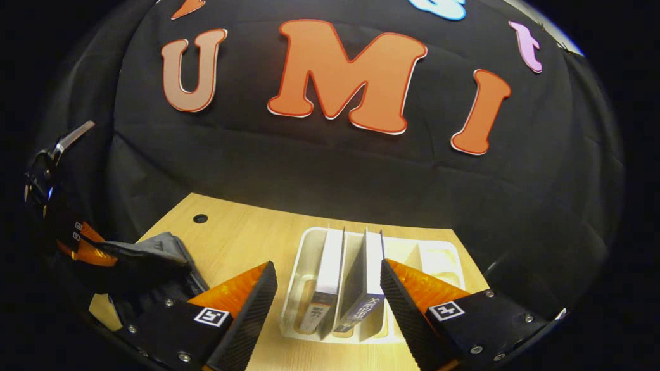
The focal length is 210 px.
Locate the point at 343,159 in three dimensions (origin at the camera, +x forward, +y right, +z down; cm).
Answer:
(54.0, 3.7, -8.0)

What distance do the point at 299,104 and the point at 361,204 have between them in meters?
0.386

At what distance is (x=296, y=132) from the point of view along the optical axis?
1.657ft

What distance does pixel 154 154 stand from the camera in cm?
59.3

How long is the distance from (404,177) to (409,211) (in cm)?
15.3

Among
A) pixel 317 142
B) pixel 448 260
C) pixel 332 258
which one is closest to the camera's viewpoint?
pixel 332 258

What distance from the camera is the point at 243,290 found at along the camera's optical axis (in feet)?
0.324

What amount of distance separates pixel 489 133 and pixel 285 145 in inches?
23.47

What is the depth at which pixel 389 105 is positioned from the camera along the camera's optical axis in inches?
17.01

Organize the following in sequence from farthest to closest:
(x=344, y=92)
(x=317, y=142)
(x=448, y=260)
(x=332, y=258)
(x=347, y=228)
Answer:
(x=347, y=228)
(x=317, y=142)
(x=344, y=92)
(x=448, y=260)
(x=332, y=258)

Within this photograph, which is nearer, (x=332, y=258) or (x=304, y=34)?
(x=332, y=258)

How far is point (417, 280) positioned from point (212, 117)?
62.3 cm

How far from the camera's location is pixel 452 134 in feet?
1.503

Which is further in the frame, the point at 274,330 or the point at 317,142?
the point at 317,142

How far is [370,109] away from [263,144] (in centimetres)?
30.7

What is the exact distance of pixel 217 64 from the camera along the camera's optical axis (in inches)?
15.22

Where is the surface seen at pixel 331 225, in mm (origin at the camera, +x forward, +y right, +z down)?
(676, 6, 155)

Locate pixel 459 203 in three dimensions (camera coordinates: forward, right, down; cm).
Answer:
(59.5, 44.7, 7.2)

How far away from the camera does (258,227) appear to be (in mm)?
613

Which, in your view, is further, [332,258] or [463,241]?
[463,241]

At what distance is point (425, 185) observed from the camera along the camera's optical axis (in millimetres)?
565

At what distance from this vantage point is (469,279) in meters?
0.437

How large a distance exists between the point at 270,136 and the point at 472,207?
72.4 centimetres
